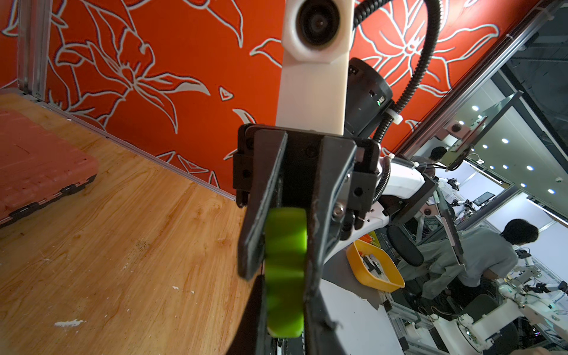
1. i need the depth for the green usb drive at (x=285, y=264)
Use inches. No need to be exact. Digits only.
3
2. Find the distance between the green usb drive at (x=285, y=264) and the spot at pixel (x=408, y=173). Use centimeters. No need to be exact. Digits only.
38
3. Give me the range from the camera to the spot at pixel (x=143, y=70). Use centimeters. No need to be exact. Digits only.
55
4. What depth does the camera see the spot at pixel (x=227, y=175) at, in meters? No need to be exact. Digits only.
0.72
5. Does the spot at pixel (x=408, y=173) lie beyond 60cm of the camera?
No.
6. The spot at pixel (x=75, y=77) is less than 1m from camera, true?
Yes.
